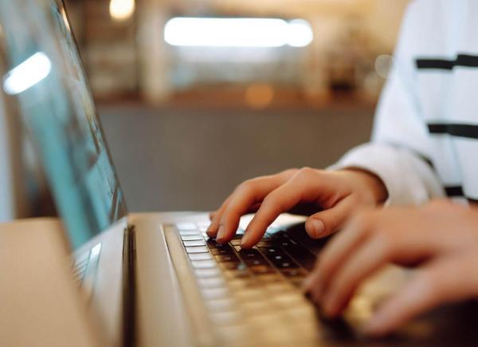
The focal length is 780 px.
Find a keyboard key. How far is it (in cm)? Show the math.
Position in the image: (290, 299)
Opposite edges: (272, 299), (306, 301)
Apparent size = sqrt((306 - 272)^2 + (301 - 299)^2) = 34 px
Physical size: about 1.5 cm
Distance = focal length * physical size / apparent size = 780 * 1.5 / 34 = 34.4 cm
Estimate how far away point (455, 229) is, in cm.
35.1
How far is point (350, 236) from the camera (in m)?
0.344
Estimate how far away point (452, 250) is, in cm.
34.5
